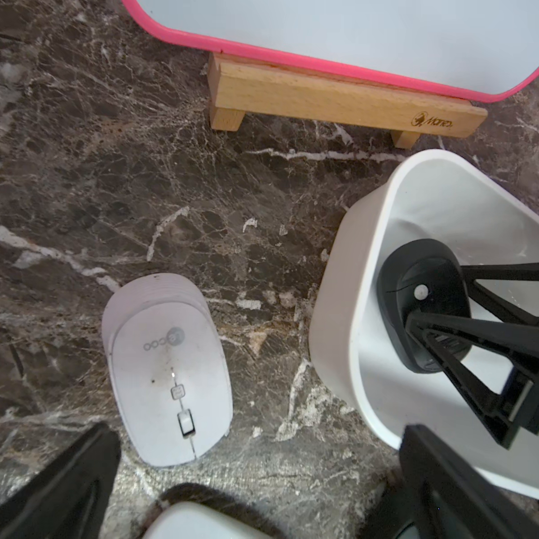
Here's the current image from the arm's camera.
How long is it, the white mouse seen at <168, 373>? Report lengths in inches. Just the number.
3.9
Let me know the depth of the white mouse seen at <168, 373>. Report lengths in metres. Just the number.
0.151
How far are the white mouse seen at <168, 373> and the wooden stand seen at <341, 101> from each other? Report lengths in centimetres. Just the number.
16.7
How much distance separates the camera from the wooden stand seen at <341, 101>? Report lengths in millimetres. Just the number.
171
